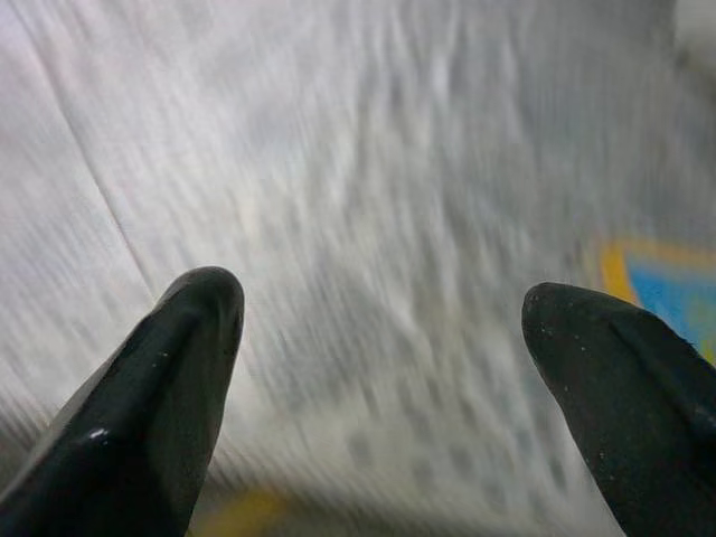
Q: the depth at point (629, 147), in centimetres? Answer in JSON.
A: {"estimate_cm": 38.3}
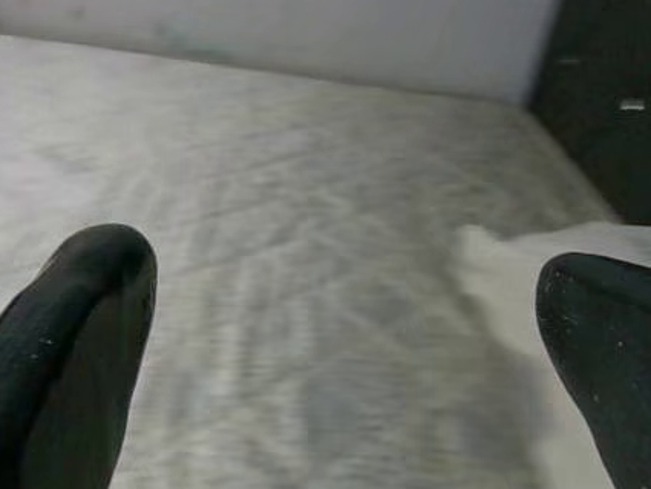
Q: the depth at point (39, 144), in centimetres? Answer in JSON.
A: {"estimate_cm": 93.4}
